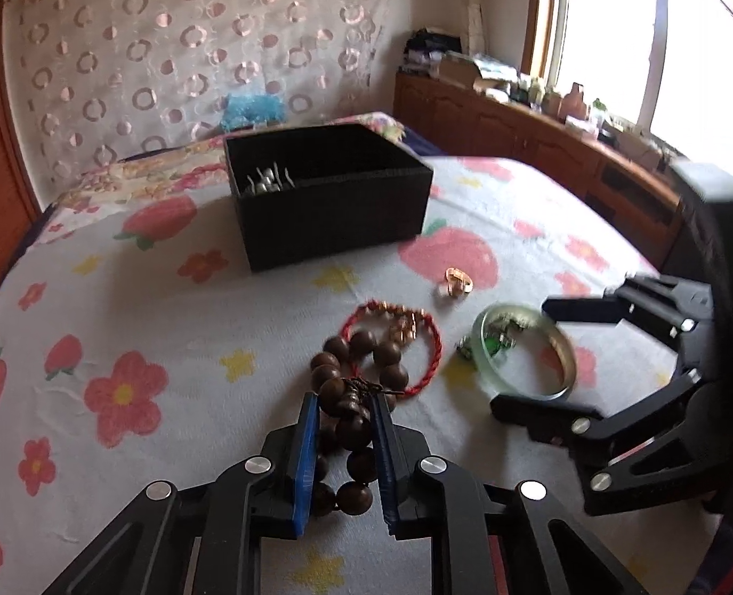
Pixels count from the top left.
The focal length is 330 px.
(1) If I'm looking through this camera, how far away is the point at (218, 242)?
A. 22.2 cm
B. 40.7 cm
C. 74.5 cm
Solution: A
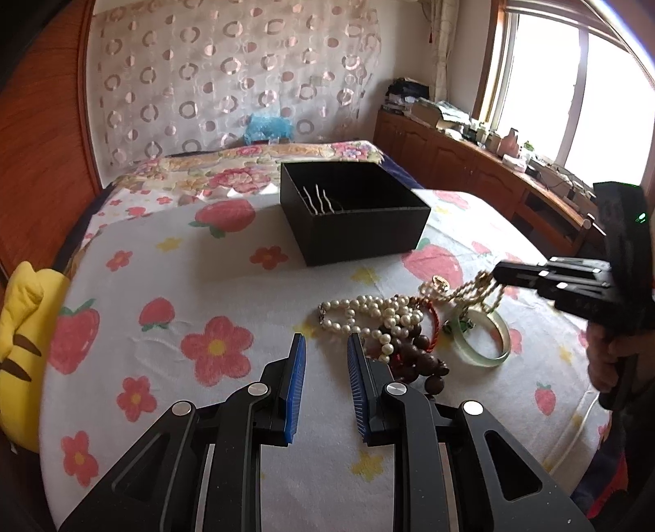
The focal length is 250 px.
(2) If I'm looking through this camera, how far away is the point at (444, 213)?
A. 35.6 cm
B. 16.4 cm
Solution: A
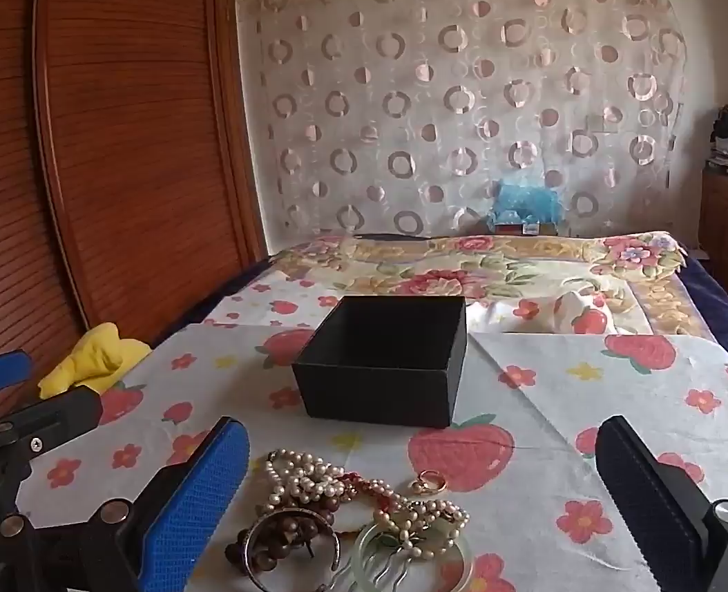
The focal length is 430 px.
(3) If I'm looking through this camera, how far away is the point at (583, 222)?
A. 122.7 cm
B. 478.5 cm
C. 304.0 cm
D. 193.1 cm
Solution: D
